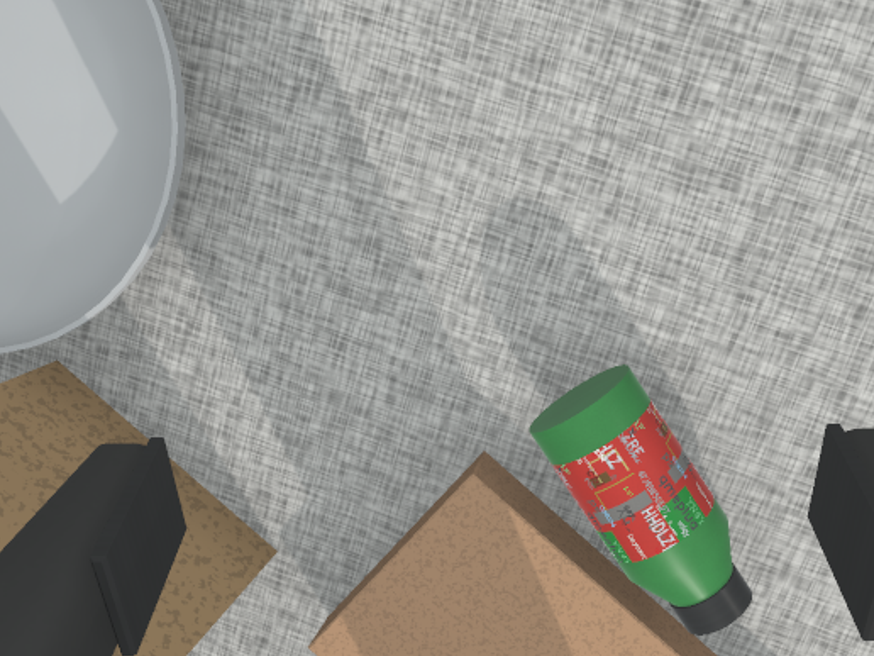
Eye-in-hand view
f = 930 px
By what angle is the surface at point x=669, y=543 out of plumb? 80°
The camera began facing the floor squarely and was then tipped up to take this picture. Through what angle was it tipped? 18°
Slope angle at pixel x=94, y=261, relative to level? 21°
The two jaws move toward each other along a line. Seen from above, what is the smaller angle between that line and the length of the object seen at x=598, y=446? 57°
